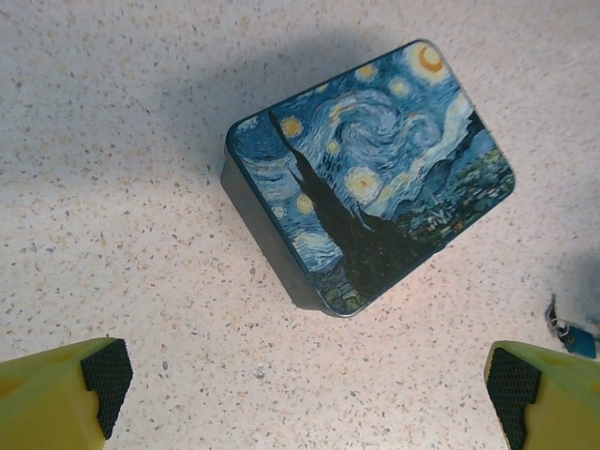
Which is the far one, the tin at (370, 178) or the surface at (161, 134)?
The surface at (161, 134).
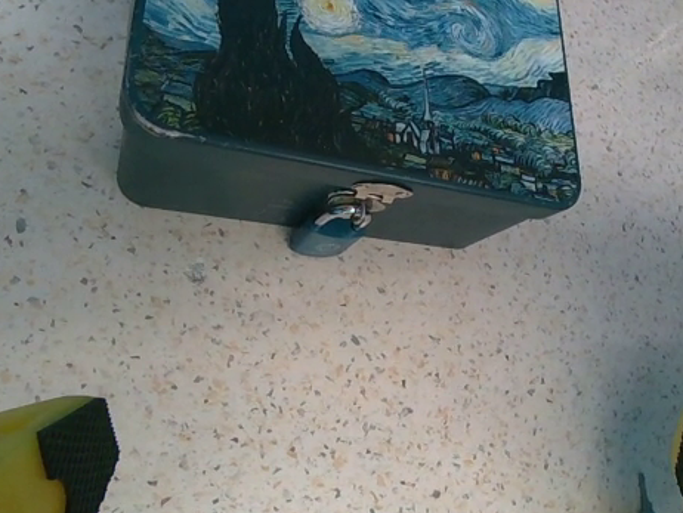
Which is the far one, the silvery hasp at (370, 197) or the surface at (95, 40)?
The surface at (95, 40).
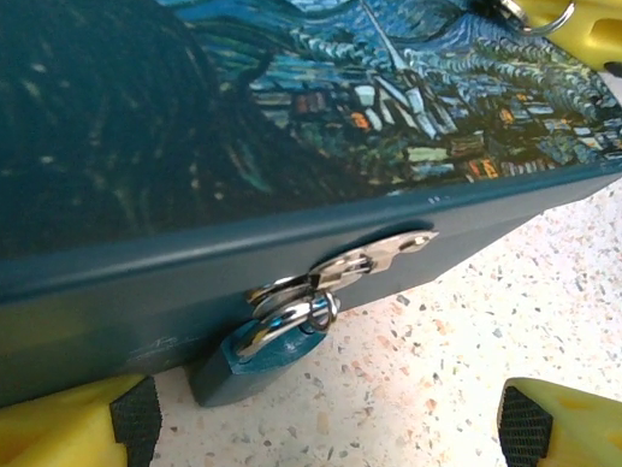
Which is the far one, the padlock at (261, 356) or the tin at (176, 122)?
The padlock.
